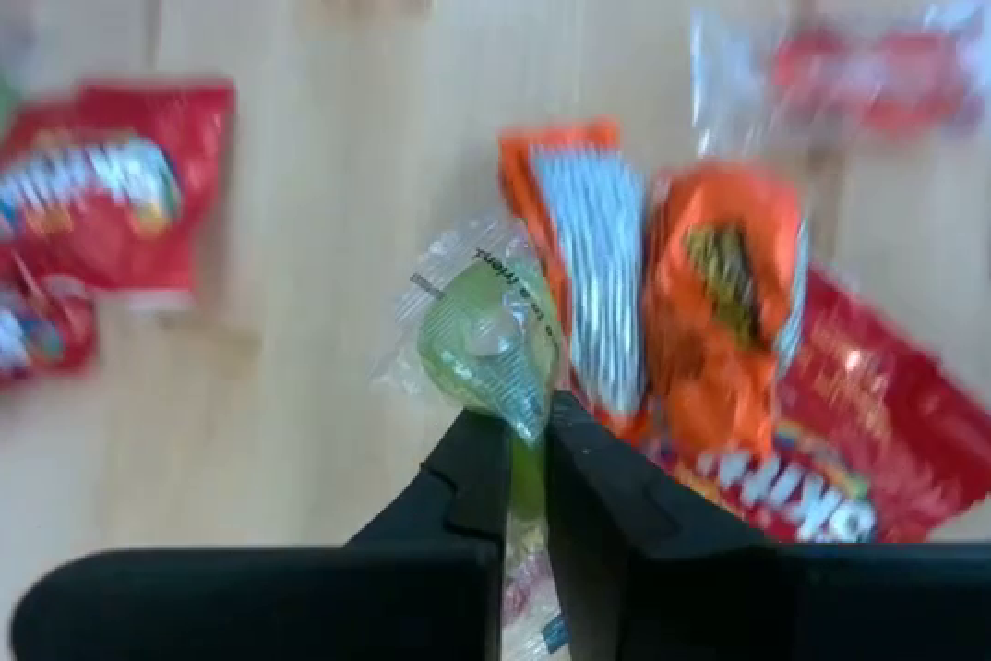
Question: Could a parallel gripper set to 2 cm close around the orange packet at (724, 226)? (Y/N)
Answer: N

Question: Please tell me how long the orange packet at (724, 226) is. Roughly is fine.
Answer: 7 cm

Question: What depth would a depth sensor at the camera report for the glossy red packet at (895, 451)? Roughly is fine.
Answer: 14 cm

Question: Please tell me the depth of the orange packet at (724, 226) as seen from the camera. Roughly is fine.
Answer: 14 cm

